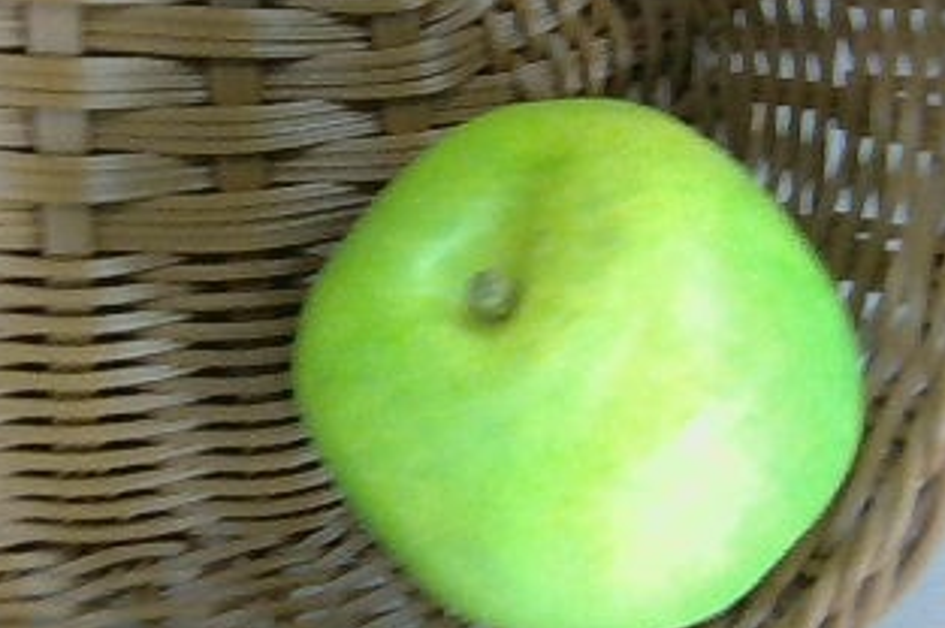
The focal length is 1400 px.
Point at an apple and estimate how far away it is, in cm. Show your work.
Pixel: (581, 276)
Endpoints: (396, 176), (763, 573)
Size in pixels = sqrt((763 - 396)**2 + (573 - 176)**2) = 541 px
Actual size ~ 8.3 cm
Distance = focal length * actual size / size in pixels = 1400 * 8.3 / 541 = 21.5 cm
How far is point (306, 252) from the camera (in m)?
0.26
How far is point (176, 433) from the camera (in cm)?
26.6
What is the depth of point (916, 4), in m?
0.23
